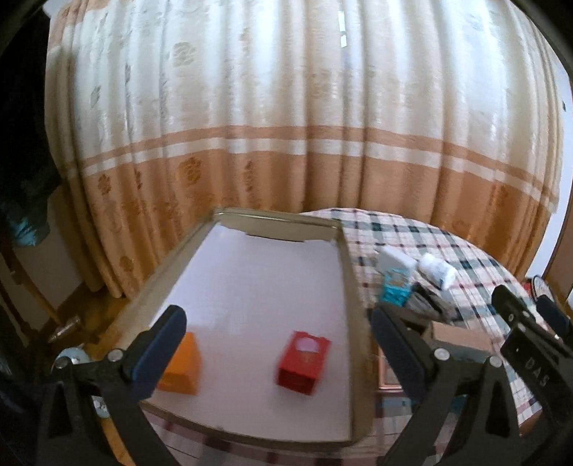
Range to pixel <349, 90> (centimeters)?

39.5 cm.

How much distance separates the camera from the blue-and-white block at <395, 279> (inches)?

Roughly 9.4 in from the viewpoint.

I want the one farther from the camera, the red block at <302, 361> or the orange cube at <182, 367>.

The red block is more distant.

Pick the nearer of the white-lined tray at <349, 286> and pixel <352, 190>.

The white-lined tray at <349, 286>, it seems.

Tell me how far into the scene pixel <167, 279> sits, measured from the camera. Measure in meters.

Approximately 0.214 m.

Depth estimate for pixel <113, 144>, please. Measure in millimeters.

Looks like 555 mm.

